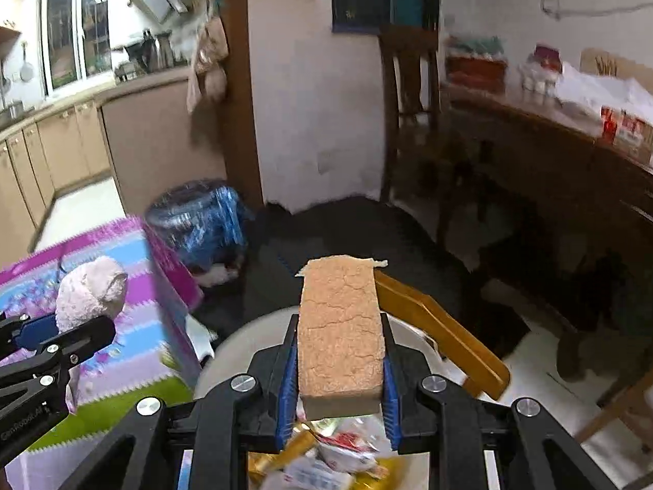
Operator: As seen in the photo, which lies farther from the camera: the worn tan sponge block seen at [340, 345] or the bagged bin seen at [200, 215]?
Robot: the bagged bin
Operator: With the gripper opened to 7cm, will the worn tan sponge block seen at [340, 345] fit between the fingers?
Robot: yes
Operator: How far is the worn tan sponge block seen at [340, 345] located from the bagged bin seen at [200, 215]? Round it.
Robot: approx. 41in
